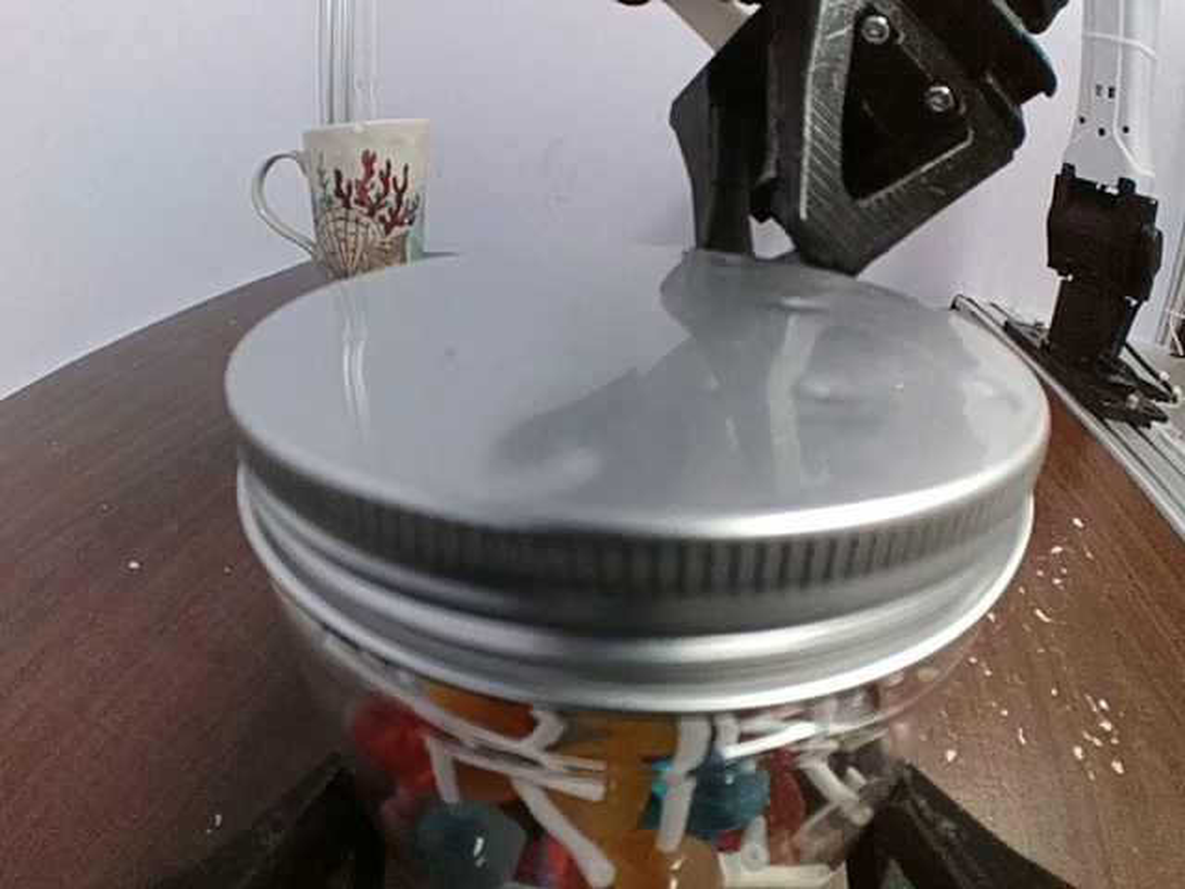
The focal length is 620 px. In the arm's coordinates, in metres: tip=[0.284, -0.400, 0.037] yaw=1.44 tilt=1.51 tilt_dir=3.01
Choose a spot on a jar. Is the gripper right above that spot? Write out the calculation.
Jar: at (632, 536)
Where the gripper would land: (610, 861)
Error right in the picture ≈ -0.001 m
Error up in the picture ≈ -0.023 m, after correcting for the viewing angle (in raw pixels, the point is above the landing spot)
Picture right, in the arm's axes = (cos(yaw), sin(yaw)) = (cos(1.44), sin(1.44)) = (0.130, 0.991)
Picture up, in the arm's axes = (-sin(yaw), cos(yaw)) = (-0.991, 0.130)
Move = error right * picture right + error up * picture up = -0.001 * (0.130, 0.991) + (-0.023) * (-0.991, 0.130) = (0.023, -0.004) m
Target = tip + move = (0.284, -0.400) + (0.023, -0.004) = (0.307, -0.404) m
Distance to move = sqrt(0.023^2 + (-0.004)^2) = 0.023 m
Lined up (within 0.02 m)? 0.023 >= 0.02, so no
